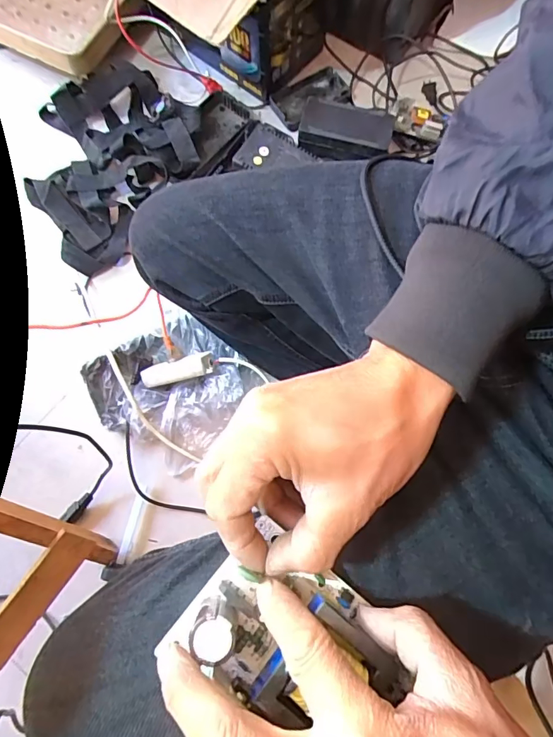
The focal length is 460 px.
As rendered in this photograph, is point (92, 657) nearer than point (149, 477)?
Yes

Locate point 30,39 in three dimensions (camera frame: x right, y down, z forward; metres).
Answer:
(-0.429, -0.574, 0.798)

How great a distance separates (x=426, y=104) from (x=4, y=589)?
112.5cm

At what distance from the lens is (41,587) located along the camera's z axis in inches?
23.73

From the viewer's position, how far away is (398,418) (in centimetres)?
21.6

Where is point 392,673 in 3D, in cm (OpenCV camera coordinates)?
(5.4, 14.2, 21.4)

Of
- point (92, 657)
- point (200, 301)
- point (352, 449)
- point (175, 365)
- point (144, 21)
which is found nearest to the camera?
point (352, 449)

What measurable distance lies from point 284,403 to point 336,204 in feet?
0.815

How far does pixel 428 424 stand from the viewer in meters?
0.222

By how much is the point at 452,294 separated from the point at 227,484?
14.1cm

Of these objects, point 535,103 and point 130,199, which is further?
point 130,199

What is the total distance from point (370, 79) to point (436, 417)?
36.93 inches

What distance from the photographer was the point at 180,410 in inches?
28.24

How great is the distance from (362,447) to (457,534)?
118 millimetres

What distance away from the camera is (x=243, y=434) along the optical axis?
0.215 meters

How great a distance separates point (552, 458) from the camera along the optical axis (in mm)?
295

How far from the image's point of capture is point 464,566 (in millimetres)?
269

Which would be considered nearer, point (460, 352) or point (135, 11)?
point (460, 352)

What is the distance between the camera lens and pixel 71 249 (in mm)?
768

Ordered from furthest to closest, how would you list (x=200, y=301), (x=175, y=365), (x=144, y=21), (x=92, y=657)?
(x=144, y=21) → (x=175, y=365) → (x=200, y=301) → (x=92, y=657)

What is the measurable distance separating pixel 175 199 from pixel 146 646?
0.374m

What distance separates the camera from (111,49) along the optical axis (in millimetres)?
824

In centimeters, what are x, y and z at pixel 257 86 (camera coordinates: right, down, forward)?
(-3.7, -53.9, 87.5)
